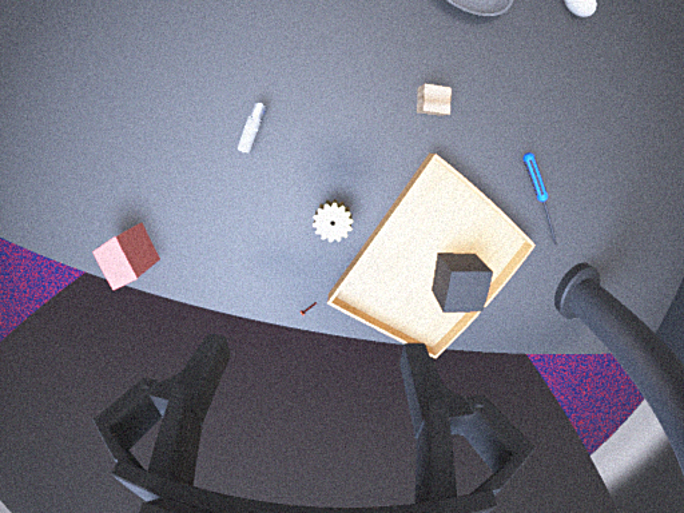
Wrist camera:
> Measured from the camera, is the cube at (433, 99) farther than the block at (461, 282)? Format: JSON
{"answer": false}
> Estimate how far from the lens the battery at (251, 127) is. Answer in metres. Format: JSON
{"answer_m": 0.244}
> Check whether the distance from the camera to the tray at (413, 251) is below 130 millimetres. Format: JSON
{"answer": false}
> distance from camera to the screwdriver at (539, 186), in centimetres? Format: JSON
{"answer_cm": 26.3}
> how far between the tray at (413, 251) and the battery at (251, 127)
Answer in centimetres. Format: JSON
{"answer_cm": 21.3}
